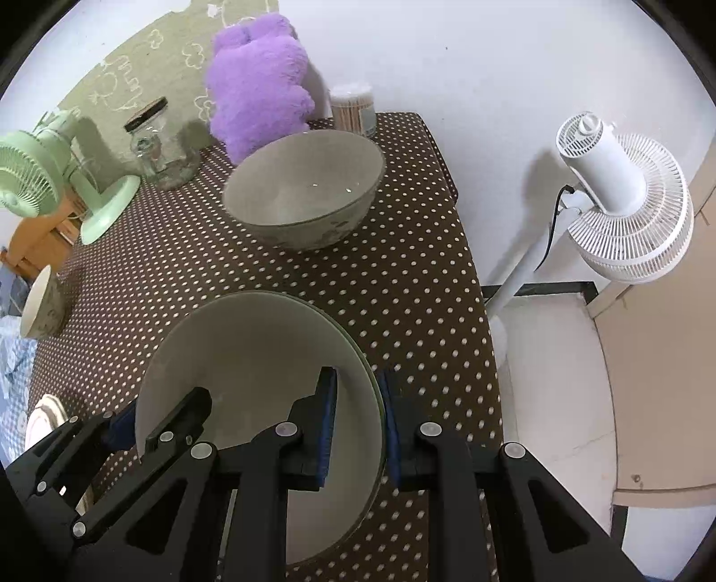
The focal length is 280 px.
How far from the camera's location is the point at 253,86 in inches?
9.06

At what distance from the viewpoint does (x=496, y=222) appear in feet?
1.960

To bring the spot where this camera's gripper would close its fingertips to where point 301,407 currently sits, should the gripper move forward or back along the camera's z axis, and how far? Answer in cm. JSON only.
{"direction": "back", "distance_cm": 3.8}

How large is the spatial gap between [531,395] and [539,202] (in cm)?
64.8

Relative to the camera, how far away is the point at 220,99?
0.803ft

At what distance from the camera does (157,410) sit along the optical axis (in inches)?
4.25

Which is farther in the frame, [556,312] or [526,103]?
[556,312]

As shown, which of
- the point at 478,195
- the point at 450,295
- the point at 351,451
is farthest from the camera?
the point at 478,195

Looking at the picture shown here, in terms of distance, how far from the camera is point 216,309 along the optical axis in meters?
0.125

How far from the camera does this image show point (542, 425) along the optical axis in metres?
0.739

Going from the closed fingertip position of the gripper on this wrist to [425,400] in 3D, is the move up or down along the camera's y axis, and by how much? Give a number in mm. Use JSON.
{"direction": "down", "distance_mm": 26}

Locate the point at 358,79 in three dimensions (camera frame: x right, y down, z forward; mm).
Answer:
(4, -338, 310)

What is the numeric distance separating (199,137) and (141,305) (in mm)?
326

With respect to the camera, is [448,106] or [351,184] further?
[448,106]

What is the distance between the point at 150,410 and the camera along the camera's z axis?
0.346ft

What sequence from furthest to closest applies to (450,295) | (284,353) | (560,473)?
(560,473) → (450,295) → (284,353)

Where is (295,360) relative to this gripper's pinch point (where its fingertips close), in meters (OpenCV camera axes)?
(-0.031, -0.010, 0.004)

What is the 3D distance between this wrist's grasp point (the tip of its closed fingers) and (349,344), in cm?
3.4

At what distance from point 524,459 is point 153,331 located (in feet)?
0.966

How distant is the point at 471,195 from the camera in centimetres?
52.6

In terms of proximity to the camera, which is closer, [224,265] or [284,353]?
[284,353]

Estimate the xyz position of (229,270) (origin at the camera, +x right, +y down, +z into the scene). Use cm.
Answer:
(-11.7, -3.3, 23.7)

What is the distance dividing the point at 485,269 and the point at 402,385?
28.87 inches

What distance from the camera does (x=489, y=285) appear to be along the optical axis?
880mm

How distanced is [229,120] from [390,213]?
237 mm

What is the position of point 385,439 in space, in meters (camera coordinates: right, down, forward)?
(0.010, 0.045, 0.086)

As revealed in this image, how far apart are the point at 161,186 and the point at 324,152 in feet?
0.929
